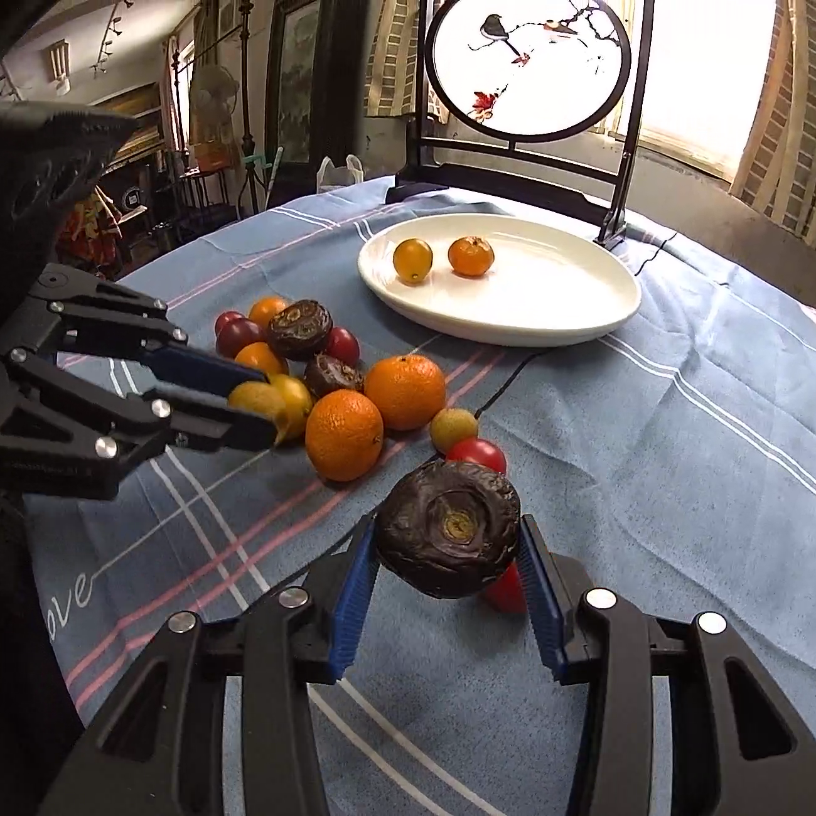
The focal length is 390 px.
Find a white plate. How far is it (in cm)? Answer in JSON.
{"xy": [552, 287], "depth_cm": 34.2}
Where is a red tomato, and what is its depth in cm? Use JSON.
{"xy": [479, 451], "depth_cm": 18.2}
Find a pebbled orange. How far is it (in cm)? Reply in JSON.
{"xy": [343, 437], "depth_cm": 17.5}
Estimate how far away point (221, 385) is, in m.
0.15
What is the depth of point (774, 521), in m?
0.18
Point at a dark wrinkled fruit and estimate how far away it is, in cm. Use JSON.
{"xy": [447, 522], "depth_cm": 11.0}
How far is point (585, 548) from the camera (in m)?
0.17
